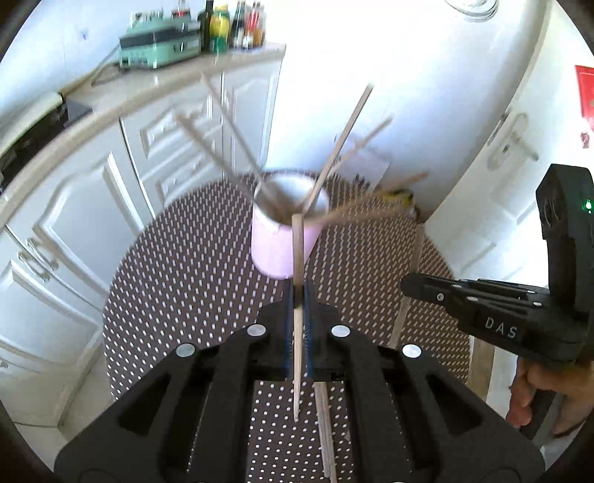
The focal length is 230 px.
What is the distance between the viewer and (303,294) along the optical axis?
0.363 feet

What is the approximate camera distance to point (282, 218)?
259 millimetres

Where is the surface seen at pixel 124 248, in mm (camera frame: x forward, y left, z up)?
(605, 583, -64)

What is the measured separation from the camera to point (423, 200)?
105.0cm

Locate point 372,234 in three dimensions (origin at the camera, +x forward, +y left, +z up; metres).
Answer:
(0.369, -0.124, -0.009)

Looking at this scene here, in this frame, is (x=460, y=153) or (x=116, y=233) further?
(x=460, y=153)

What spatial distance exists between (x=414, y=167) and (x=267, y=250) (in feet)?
3.189

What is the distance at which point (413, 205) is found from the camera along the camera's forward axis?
1063 mm

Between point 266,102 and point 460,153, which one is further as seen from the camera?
point 266,102

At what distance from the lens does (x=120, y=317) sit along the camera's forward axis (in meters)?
0.211

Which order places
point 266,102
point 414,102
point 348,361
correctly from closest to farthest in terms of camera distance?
point 348,361, point 414,102, point 266,102

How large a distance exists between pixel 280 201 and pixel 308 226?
0.203 feet

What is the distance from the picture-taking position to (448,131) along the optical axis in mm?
763

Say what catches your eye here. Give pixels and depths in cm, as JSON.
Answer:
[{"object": "pink cup", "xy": [278, 242], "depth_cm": 22.9}, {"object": "dotted counter", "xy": [178, 282], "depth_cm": 26.0}]

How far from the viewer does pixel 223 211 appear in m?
0.340

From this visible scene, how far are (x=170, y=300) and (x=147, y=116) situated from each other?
0.514 metres

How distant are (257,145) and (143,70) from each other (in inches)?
28.89

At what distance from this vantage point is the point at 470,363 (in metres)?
0.248
